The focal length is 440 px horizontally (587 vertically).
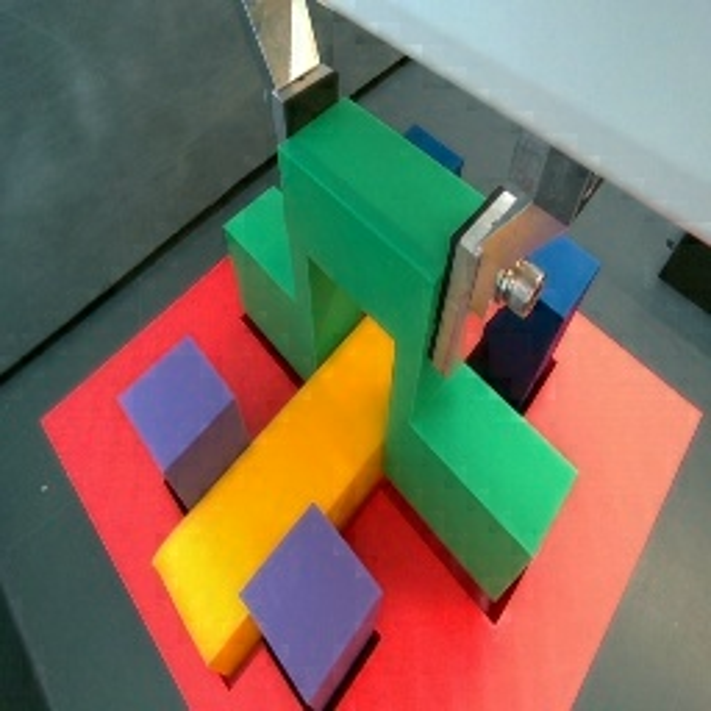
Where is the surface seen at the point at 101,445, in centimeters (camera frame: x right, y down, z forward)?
(-11.6, 3.1, 20.3)

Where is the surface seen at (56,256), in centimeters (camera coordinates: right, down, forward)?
(-19.4, -5.1, 28.8)

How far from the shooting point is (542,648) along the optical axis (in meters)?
0.167

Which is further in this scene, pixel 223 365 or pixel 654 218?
pixel 654 218

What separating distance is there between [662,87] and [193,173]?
0.328 metres

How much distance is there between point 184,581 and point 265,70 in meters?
0.132

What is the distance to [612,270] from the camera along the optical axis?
31.8 cm

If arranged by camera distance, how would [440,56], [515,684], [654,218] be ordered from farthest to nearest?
[654,218]
[515,684]
[440,56]

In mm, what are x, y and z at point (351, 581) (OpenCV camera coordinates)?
(1, 48, 125)

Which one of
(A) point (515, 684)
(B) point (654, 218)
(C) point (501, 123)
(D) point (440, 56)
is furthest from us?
(C) point (501, 123)

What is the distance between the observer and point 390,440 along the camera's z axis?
0.173m

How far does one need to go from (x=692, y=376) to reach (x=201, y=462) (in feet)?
0.998

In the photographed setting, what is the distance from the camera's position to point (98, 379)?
0.719 feet

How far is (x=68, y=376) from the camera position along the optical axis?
0.284 metres

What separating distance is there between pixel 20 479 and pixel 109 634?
9.6 cm

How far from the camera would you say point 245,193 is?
1.173 ft

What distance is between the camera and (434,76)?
0.427m

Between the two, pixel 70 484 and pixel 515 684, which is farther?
pixel 70 484

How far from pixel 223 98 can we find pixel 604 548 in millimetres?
334

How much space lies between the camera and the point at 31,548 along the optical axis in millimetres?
237

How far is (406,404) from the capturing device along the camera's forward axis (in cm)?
15.5

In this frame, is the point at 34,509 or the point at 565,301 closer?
the point at 565,301

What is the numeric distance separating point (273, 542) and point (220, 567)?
0.063ft
